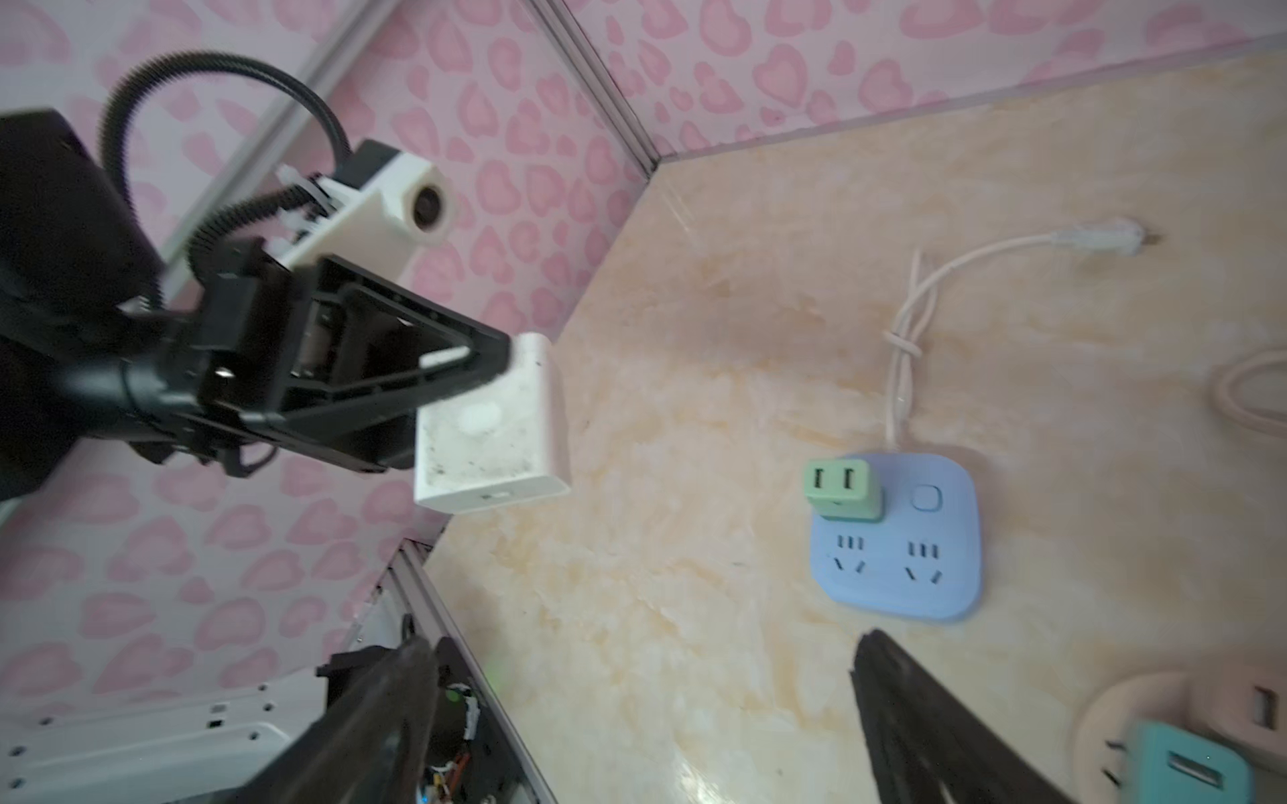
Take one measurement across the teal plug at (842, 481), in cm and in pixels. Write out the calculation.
True size ≈ 3.8 cm
Edges: (842, 458), (842, 518)
Size in the image = 518 - 458 = 60 px
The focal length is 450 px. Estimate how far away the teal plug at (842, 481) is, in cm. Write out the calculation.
Distance from the camera = focal length × true size / size in the image = 450 × 3.8 / 60 = 28.5 cm
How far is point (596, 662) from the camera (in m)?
0.414
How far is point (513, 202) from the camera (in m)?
0.700
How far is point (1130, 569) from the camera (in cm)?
24.4
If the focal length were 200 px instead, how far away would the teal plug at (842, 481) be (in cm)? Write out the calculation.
Distance from the camera = focal length × true size / size in the image = 200 × 3.8 / 60 = 12.7 cm
